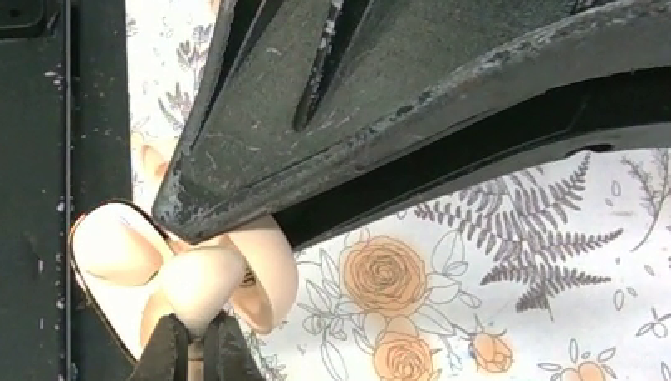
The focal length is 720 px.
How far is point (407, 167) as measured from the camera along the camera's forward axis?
157 mm

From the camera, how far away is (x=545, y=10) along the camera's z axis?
124mm

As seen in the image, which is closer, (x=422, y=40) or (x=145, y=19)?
(x=422, y=40)

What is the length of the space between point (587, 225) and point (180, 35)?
0.228 m

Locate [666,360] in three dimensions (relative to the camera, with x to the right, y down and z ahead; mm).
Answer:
(144, 76, 344)

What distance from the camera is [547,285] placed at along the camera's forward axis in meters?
0.352

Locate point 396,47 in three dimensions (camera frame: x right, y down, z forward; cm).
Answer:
(1.0, -2.5, 13.2)

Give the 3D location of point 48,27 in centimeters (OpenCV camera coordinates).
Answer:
(-15.5, -8.9, 37.6)

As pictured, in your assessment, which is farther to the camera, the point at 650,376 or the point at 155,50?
the point at 155,50

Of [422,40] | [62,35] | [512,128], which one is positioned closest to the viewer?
[422,40]

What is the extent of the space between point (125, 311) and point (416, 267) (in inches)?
8.26

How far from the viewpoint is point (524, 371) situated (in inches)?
12.95

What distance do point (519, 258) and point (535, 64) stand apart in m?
0.251

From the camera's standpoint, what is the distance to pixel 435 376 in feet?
1.051

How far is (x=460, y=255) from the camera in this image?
35.2cm

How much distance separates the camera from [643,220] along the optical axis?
14.92 inches

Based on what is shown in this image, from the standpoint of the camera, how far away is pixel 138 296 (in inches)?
5.98

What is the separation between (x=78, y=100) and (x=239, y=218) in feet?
0.830

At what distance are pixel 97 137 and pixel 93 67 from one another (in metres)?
0.044

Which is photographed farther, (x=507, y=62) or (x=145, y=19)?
(x=145, y=19)

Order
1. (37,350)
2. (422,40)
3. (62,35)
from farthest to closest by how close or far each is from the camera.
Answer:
(62,35)
(37,350)
(422,40)

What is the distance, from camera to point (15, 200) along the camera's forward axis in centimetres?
32.4
